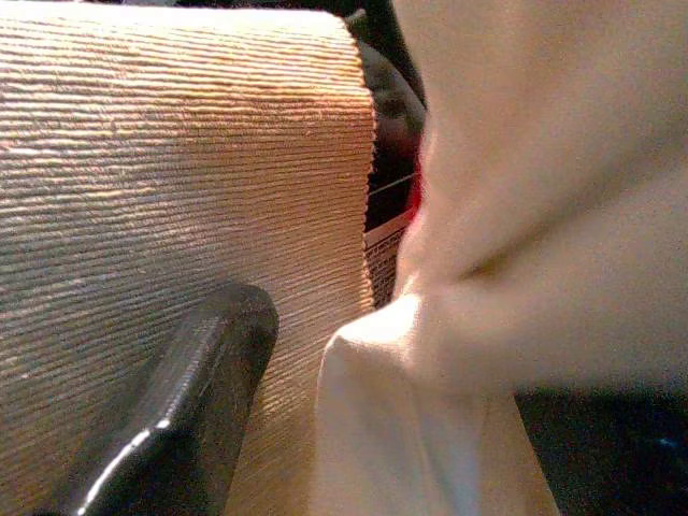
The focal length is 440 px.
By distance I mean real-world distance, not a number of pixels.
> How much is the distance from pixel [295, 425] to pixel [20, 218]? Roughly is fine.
approx 7 cm
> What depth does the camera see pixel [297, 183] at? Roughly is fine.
About 11 cm.
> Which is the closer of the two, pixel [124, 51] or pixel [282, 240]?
The closer one is pixel [124, 51].
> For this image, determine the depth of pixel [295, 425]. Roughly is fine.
Around 11 cm.
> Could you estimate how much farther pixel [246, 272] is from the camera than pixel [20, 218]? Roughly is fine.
Depth difference is 3 cm.
